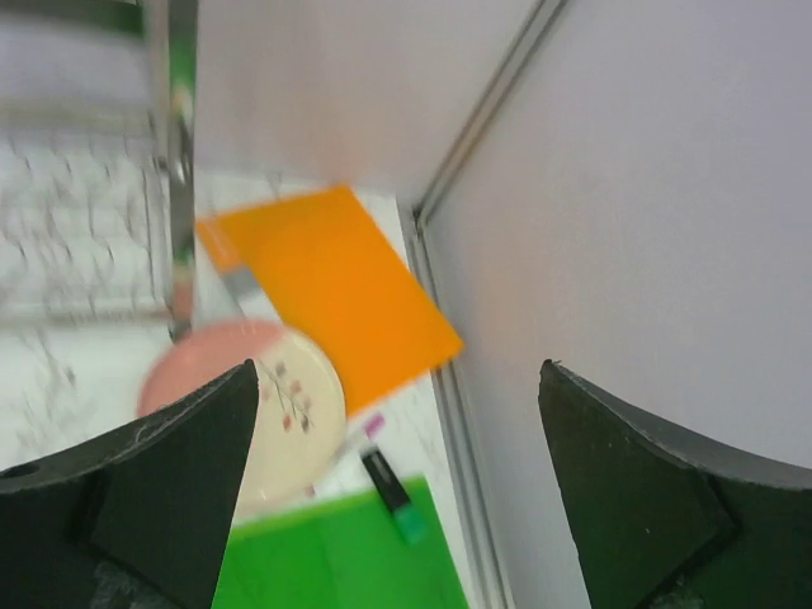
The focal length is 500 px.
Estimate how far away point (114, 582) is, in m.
0.075
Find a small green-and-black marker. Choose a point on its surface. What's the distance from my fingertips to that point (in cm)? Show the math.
Where the fingertips would meet: at (397, 375), depth ≈ 14.9 cm
Small green-and-black marker: at (387, 489), depth ≈ 53.4 cm
Ahead = object depth − fingertip depth = 53.4 − 14.9 = 38.5 cm
Right of the fingertips ≈ -1.5 cm
Down from the fingertips ≈ 17.7 cm
Distance = √(ahead² + right² + down²) = √(38.5² + (-1.5)² + 17.7²) = 42.4 cm
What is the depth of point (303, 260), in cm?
65.2
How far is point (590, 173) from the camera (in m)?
0.516
